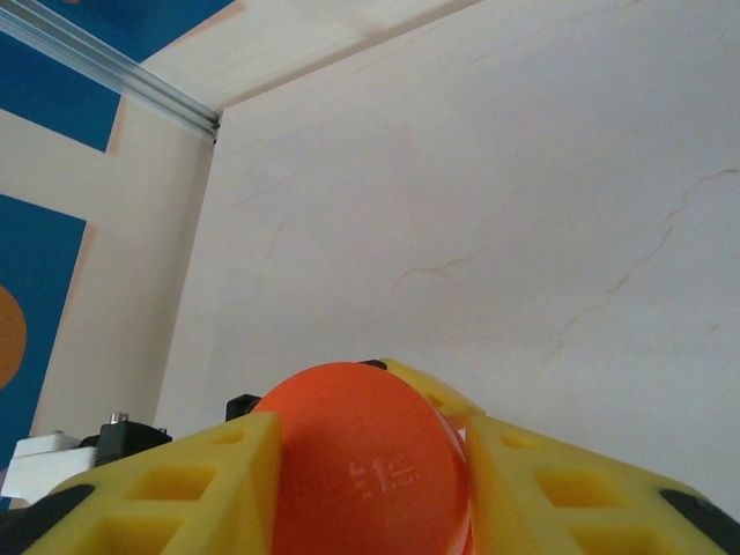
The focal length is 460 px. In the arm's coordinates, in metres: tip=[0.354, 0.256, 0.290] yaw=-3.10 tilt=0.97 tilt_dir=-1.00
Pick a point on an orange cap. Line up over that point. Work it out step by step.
Orange cap: pixel (374, 482)
Going straight down, the gripper lands at: (374, 439)
Offset right in the image ≈ 0.007 m
Offset up in the image ≈ -0.007 m
Image right, in the arm's axes = (cos(yaw), sin(yaw)) = (cos(-3.10), sin(-3.10)) = (-0.999, -0.042)
Image up, in the arm's axes = (-sin(yaw), cos(yaw)) = (0.042, -0.999)
Move = offset right × image right + offset up × image up = 0.007 × (-0.999, -0.042) + (-0.007) × (0.042, -0.999) = (-0.007, 0.007) m
New position = tip + move = (0.354, 0.256) + (-0.007, 0.007) = (0.347, 0.263) m
Length of the move = √((-0.007)² + 0.007²) = 0.010 m
Lined up before the move (within 0.02 m)? 0.010 < 0.02, so yes
